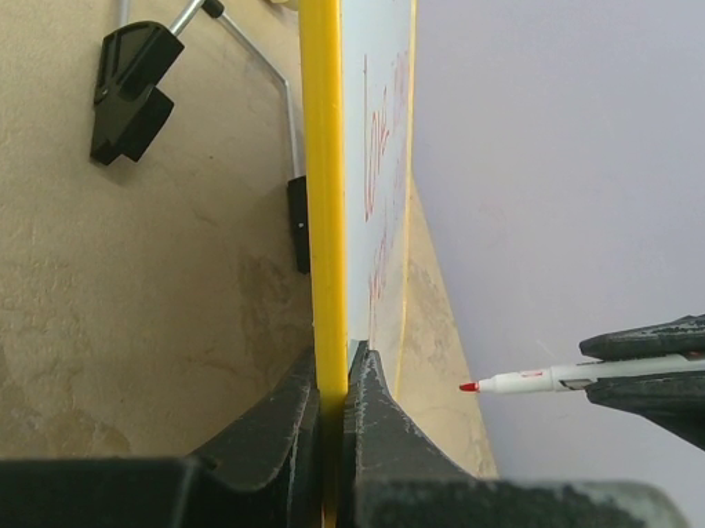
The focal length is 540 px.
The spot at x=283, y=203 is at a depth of 36.8 cm.
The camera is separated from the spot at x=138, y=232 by 24.2 cm.
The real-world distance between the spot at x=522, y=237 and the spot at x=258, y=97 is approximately 39.2 cm.
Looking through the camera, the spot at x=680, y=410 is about 19.1 cm away.
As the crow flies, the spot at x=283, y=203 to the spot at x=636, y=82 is 47.8 cm.
